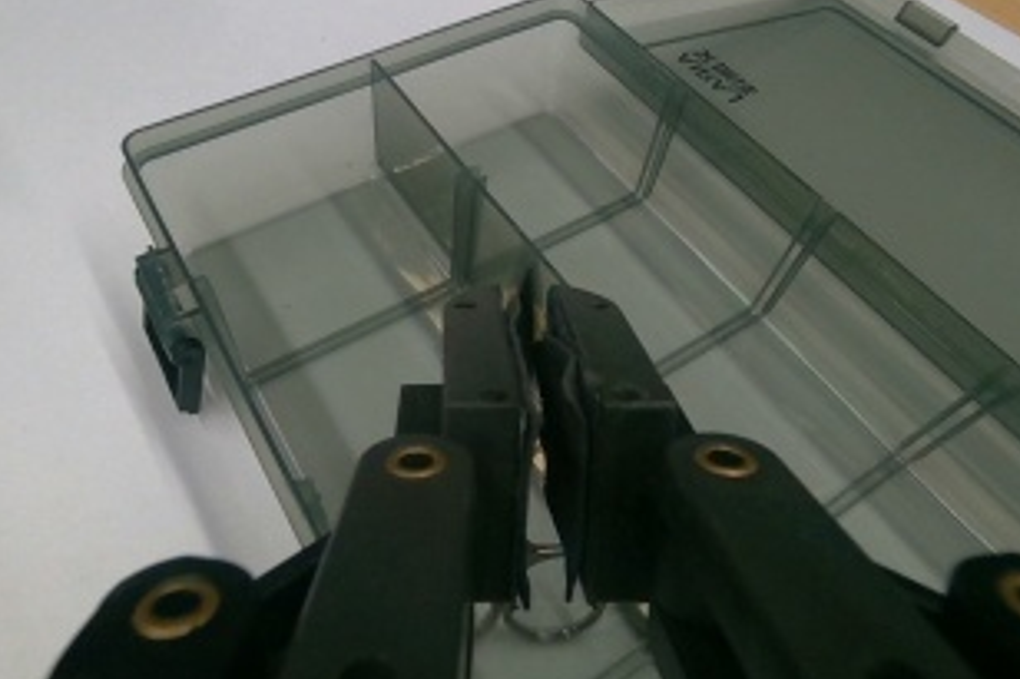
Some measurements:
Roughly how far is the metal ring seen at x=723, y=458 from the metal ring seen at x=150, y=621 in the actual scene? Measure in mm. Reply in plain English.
Best guess: 65 millimetres.
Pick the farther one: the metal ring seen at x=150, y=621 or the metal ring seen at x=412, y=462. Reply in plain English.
I'd go with the metal ring seen at x=412, y=462.
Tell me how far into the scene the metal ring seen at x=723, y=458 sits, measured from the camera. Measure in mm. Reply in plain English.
I'd estimate 87 millimetres.
